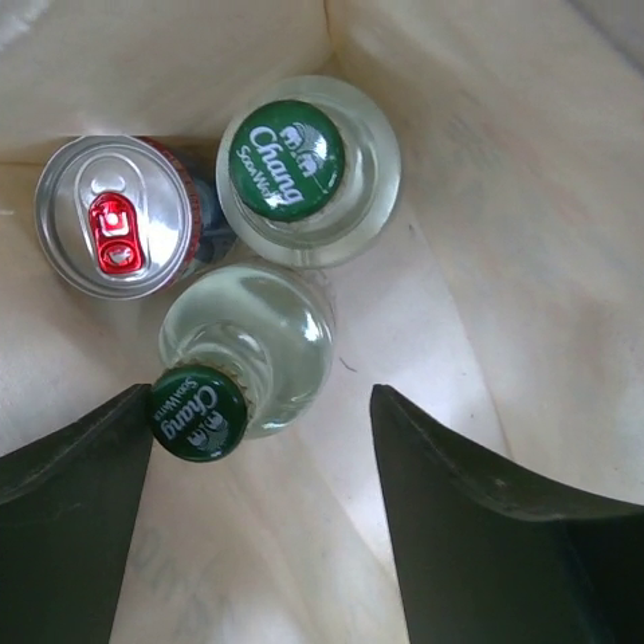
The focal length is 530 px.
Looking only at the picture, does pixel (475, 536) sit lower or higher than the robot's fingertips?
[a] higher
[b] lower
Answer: [b]
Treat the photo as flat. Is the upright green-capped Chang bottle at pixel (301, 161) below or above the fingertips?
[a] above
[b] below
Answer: [a]
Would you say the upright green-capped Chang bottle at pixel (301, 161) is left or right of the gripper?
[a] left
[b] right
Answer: [b]
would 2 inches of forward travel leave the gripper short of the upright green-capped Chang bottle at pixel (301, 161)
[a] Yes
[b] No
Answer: [b]
